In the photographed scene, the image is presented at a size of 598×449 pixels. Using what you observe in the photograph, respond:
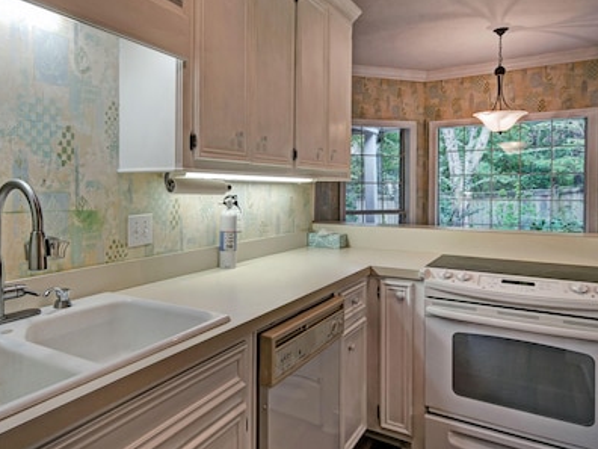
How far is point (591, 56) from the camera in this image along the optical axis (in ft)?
13.9

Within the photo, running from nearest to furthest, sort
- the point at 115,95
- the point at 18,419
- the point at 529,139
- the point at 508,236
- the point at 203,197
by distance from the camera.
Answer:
the point at 18,419, the point at 115,95, the point at 203,197, the point at 508,236, the point at 529,139

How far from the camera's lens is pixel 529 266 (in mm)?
2372

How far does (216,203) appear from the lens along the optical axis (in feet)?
6.81

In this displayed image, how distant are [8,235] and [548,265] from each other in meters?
2.49

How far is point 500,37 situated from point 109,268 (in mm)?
3751

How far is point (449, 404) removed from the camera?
2194 mm

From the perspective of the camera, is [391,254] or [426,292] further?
[391,254]

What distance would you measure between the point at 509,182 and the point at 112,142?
4.38 m

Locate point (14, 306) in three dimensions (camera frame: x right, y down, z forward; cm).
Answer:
(-81, 23, 118)

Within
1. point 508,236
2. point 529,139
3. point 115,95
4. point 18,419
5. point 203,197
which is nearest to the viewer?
point 18,419

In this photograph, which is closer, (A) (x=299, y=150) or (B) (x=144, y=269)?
(B) (x=144, y=269)

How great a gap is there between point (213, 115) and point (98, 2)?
0.55 metres

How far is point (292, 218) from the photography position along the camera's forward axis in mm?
2811

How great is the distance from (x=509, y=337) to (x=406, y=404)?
61 centimetres

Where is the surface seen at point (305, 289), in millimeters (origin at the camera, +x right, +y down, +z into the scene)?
(18, 244, 1701)

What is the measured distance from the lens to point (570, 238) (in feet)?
8.27

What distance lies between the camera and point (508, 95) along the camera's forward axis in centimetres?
466

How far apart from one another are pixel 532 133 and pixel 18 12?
476 centimetres

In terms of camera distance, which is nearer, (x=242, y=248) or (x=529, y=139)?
(x=242, y=248)

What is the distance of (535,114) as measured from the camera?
455cm

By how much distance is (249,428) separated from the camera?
1.34m

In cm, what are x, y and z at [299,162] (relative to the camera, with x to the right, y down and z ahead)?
(0, -31, 213)
